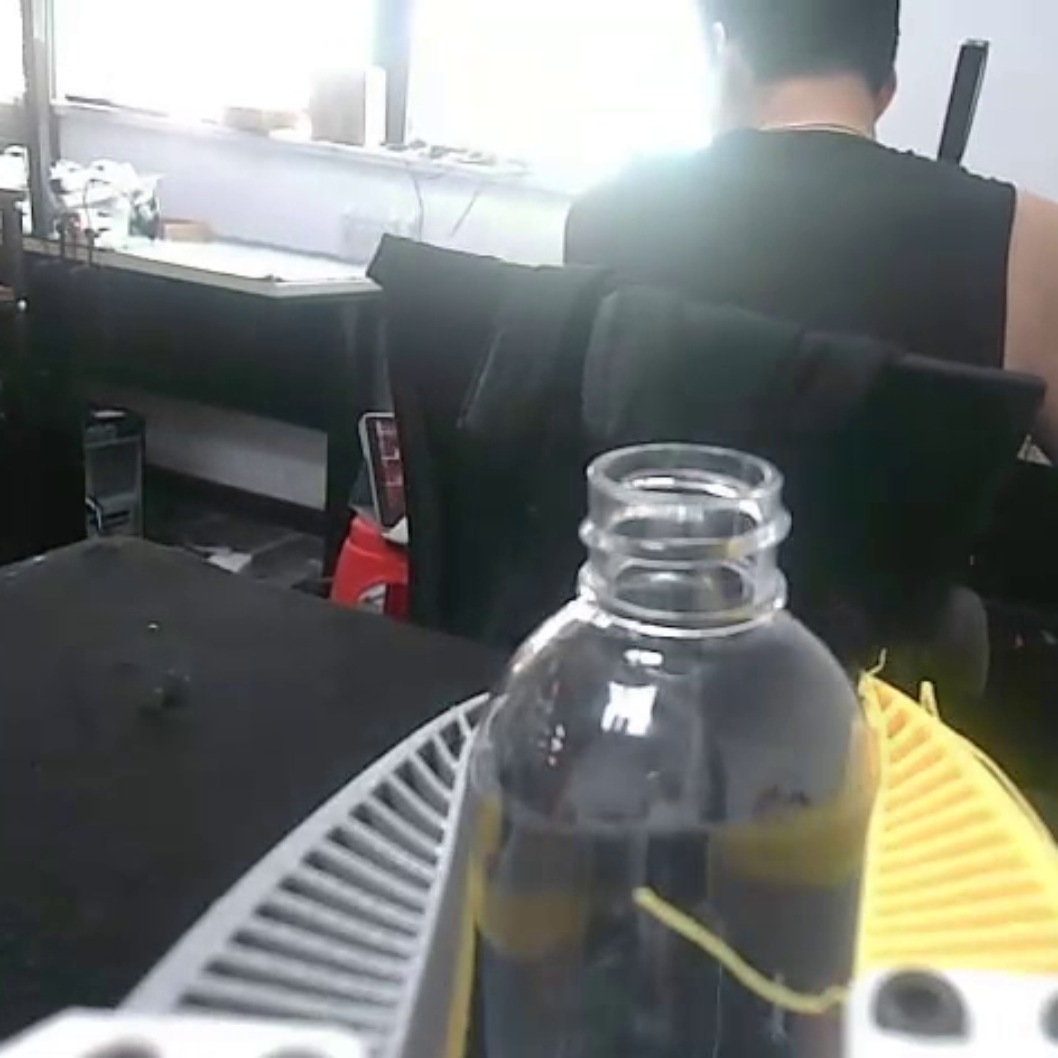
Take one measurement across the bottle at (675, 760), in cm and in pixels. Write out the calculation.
Real size ≈ 4.2 cm
Edges: (474, 760), (875, 760)
Size in the image = 875 − 474 = 401 px
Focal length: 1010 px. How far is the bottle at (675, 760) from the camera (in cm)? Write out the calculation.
Depth = focal length × real size ÷ size in the image = 1010 × 4.2 ÷ 401 = 10.6 cm
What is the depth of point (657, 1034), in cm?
9.8
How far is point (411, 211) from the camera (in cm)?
205.7
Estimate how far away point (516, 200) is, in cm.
203.1
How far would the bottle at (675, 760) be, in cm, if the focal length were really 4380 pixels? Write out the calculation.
Depth = focal length × real size ÷ size in the image = 4380 × 4.2 ÷ 401 = 45.9 cm
